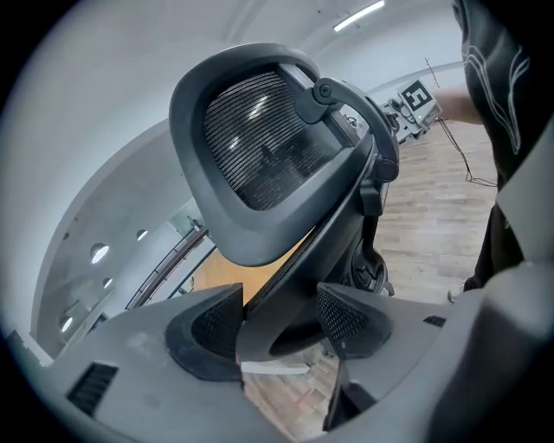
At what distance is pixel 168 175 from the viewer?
12.576 ft

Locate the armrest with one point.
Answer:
(303, 278)

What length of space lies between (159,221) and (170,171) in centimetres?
236.6

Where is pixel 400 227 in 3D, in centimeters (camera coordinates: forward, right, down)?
(101.7, 119.5, 5.5)

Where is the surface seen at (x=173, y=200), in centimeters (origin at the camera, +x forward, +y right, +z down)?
(474.7, -459.9, -92.8)

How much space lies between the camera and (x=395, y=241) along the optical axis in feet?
3.153

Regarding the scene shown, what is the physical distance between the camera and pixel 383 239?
1.059 meters

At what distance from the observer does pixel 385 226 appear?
1142 millimetres

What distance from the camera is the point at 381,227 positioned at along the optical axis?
1168 mm

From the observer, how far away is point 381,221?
4.002 feet

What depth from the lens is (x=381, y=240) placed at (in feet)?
3.509

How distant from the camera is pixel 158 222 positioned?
181.52 inches

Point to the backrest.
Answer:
(259, 144)
